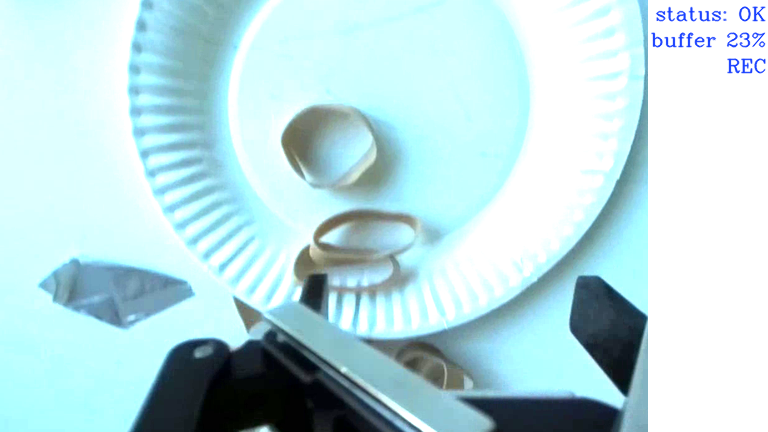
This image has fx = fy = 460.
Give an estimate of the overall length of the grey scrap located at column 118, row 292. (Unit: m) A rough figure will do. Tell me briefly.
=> It comes to about 0.07m.
